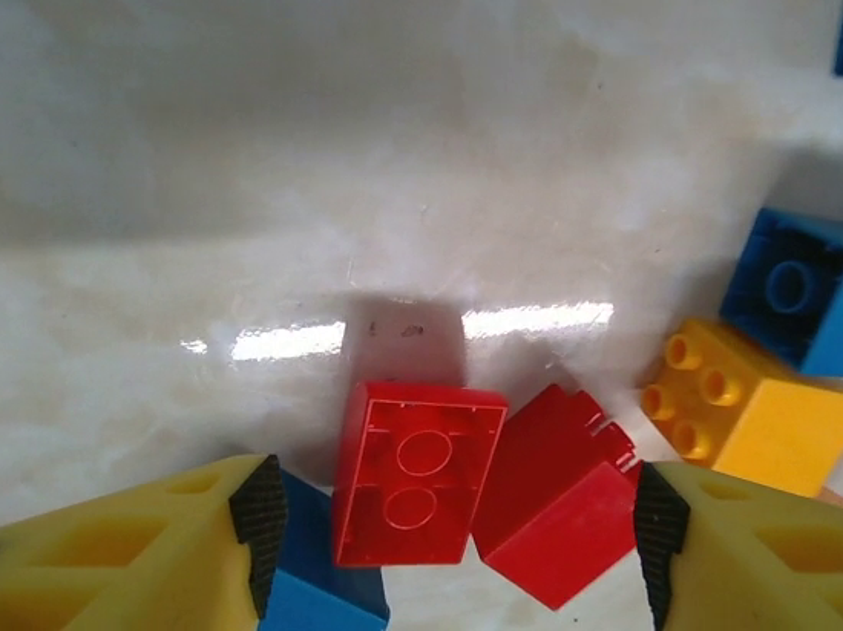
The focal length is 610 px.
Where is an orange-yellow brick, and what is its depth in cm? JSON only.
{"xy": [744, 417], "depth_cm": 14.1}
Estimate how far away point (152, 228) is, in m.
0.124
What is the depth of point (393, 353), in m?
0.148
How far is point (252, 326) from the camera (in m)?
0.137
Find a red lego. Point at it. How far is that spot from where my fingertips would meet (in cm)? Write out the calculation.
Where the fingertips would meet: pixel (461, 488), depth ≈ 9.4 cm
Red lego: pixel (552, 527), depth ≈ 14.1 cm
Ahead = object depth - fingertip depth = 14.1 - 9.4 = 4.7 cm
Right of the fingertips ≈ 2.2 cm
Down from the fingertips ≈ 2.6 cm
Total distance = √(ahead² + right² + down²) = √(4.7² + 2.2² + 2.6²) = 5.8 cm
